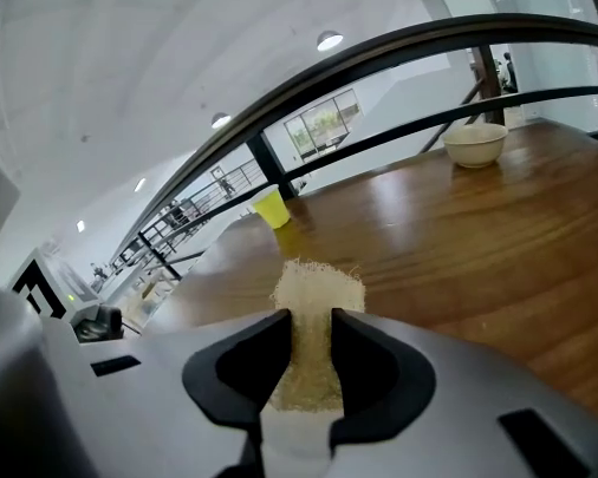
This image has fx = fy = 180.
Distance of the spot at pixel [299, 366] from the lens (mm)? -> Approximately 108 millimeters.
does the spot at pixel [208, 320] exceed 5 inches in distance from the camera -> yes
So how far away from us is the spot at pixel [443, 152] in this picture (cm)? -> Roughly 28.2 centimeters from the viewpoint.
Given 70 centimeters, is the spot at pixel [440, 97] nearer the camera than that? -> no
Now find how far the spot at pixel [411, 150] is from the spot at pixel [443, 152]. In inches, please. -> My estimate is 66.0 inches.
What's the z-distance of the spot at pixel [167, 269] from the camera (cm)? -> Around 130.2 centimeters.
